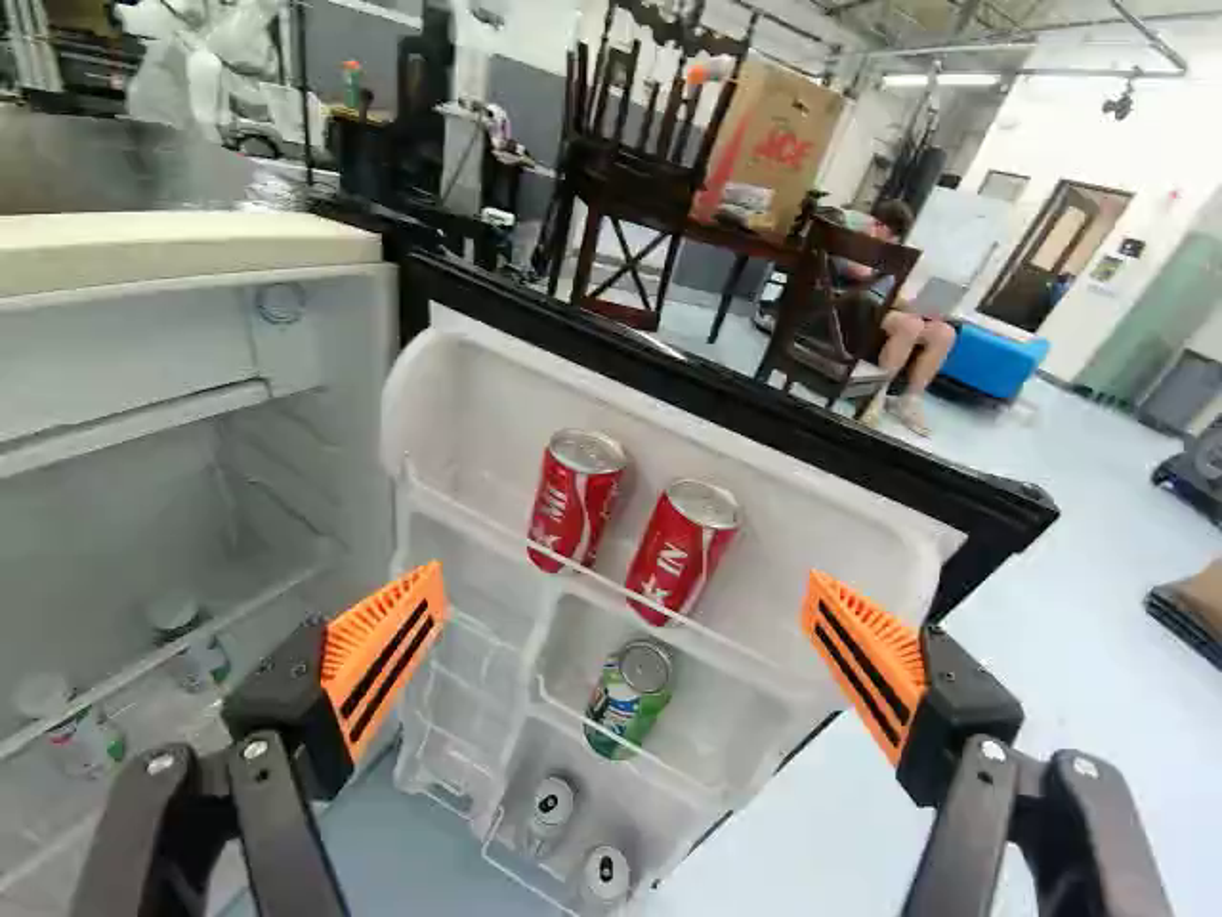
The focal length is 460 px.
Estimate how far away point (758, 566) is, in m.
0.33
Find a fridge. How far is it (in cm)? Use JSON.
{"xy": [319, 425], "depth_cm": 46.9}
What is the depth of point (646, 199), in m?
1.74
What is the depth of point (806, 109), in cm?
201.0
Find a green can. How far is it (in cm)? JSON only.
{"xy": [631, 698], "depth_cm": 37.8}
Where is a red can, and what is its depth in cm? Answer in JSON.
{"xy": [697, 516], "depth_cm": 28.4}
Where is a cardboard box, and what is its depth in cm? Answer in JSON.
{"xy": [778, 125], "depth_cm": 202.5}
